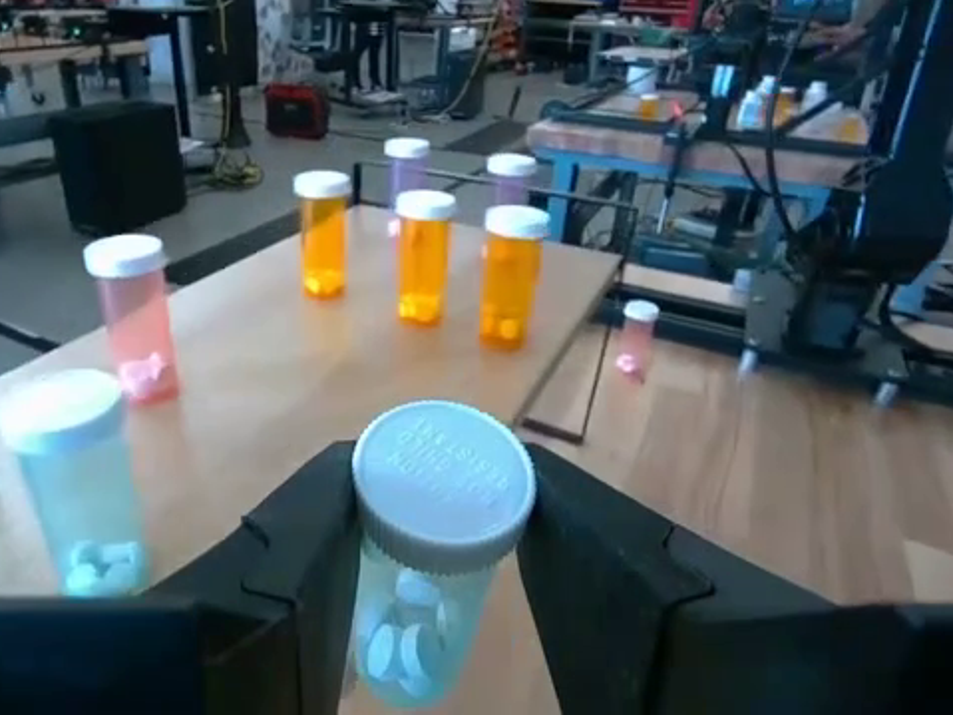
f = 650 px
how wide would u say the pink bottle @ (126, 259) is
(Unit: centimeters) Format: JSON
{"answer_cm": 2.3}

What is the length of the pink bottle @ (126, 259) at its widest or tallest, whichever is longer, in centimeters? Format: JSON
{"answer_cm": 6.4}

Tell me how far into the scene the pink bottle @ (126, 259) sits, measured from the camera. (Unit: centimeters) Format: JSON
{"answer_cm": 22.6}

